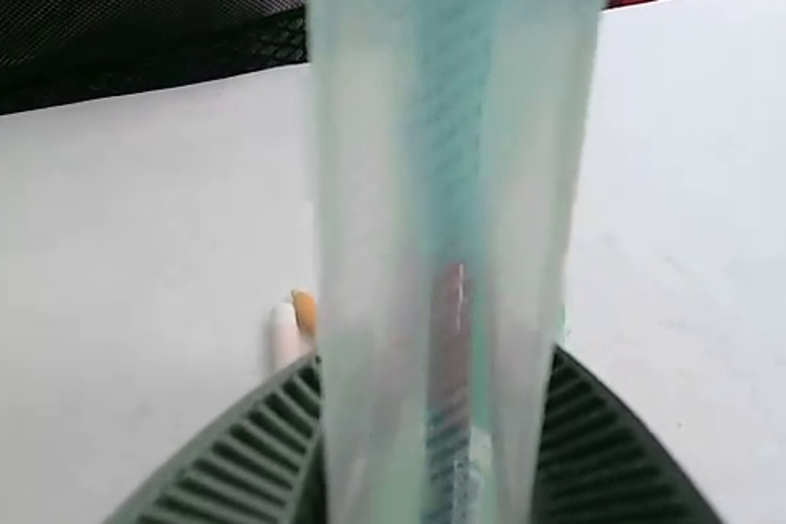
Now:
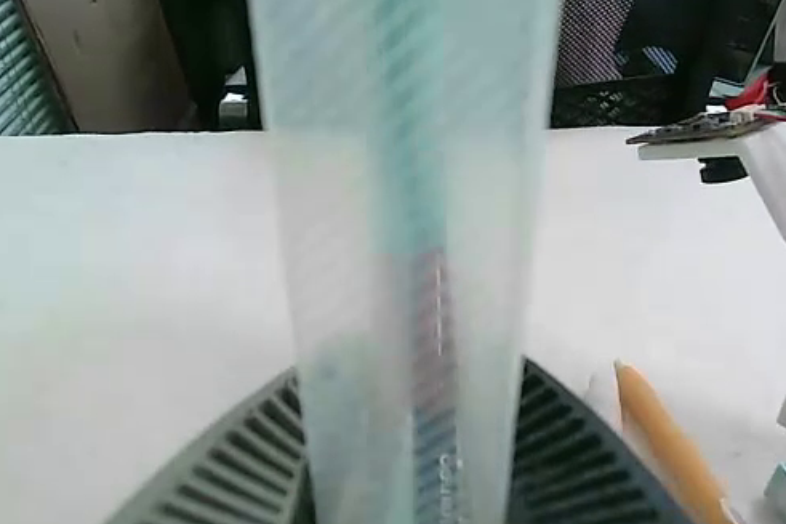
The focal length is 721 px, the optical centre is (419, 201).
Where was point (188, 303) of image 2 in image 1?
out of view
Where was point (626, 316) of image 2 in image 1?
[306, 254]
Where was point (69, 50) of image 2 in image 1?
out of view
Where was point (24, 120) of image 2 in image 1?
out of view
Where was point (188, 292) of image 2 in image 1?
out of view
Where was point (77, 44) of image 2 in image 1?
out of view
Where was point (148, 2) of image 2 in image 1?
out of view
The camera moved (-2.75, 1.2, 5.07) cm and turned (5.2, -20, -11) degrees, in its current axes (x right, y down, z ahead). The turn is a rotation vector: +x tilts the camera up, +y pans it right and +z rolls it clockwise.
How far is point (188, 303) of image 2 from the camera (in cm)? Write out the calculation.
In image 1: out of view, so can't triangulate
Depth ≈ 32.6 cm
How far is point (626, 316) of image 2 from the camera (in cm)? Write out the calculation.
In image 1: (306, 254)
Lens distortion: small
Without the rotation = (306, 254) rotated by (-5.2, 20, 11) degrees = (544, 323)
Parallax in x = 544 - 626 = -82 px
Pixels from centre = 544 - 419 = 125 px
Depth = (focal length * move right - pixels from centre * move ahead) / parallax = (721 * (-2.75) - 125 * 5.07) / (-82) = (-1982.75 - 633.75) / (-82) = -2616.5 / (-82) = 31.9 cm
